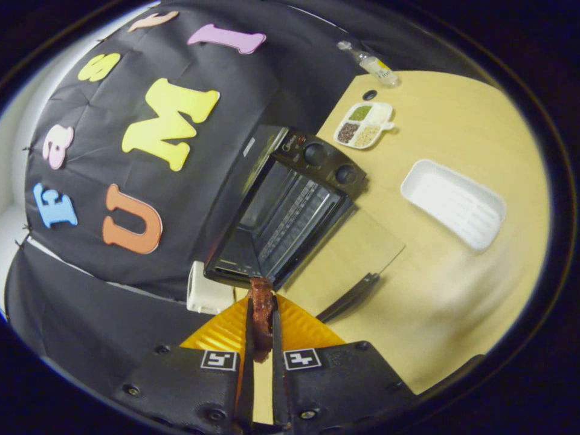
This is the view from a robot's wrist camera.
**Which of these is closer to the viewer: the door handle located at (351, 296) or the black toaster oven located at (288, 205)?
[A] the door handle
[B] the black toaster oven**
A

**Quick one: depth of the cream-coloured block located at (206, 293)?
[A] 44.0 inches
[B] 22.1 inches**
B

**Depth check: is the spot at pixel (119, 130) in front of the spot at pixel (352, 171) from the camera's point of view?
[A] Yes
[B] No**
B

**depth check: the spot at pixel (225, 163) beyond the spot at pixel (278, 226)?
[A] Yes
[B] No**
A

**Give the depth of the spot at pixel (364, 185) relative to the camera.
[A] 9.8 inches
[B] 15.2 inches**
B

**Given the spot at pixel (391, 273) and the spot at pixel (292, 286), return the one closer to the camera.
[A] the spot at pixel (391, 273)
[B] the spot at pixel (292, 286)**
A

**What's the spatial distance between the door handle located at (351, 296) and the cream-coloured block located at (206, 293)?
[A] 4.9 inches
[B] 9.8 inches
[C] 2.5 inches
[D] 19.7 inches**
D

